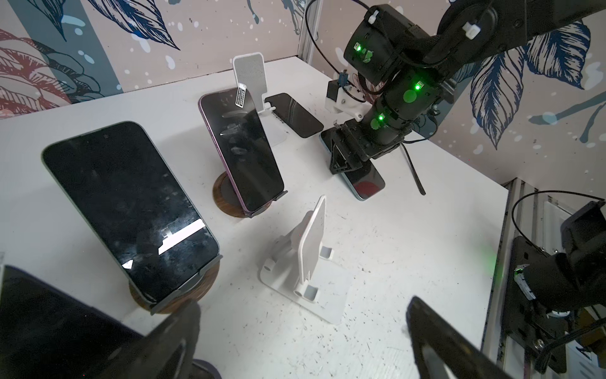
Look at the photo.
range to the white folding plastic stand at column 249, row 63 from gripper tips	386 millimetres.
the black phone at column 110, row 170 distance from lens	181 millimetres.
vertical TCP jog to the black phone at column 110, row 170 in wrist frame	17 millimetres up.
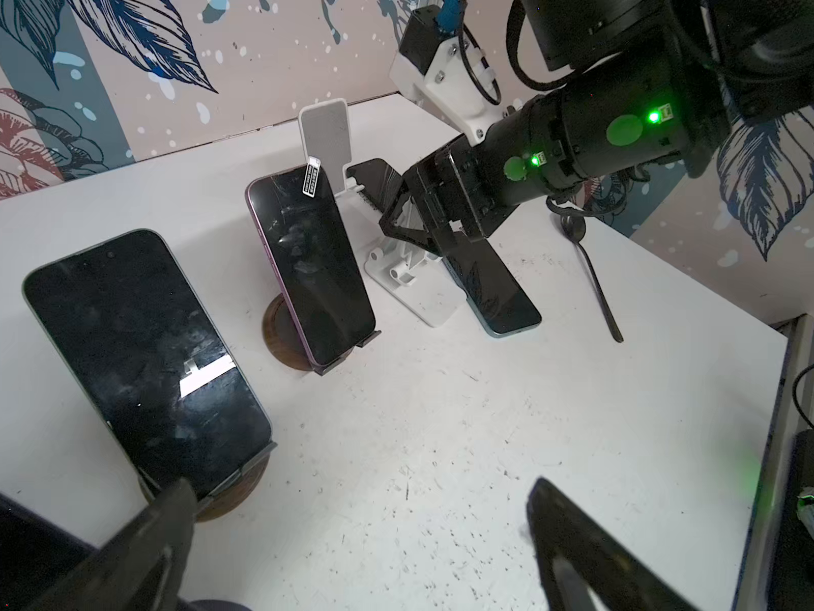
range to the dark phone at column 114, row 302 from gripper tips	173 millimetres.
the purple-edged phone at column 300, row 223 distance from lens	269 millimetres.
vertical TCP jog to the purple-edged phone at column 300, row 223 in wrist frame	16 millimetres up.
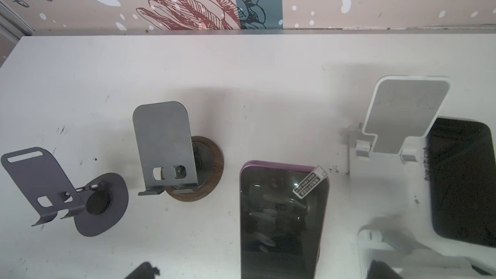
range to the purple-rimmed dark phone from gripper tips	92 millimetres.
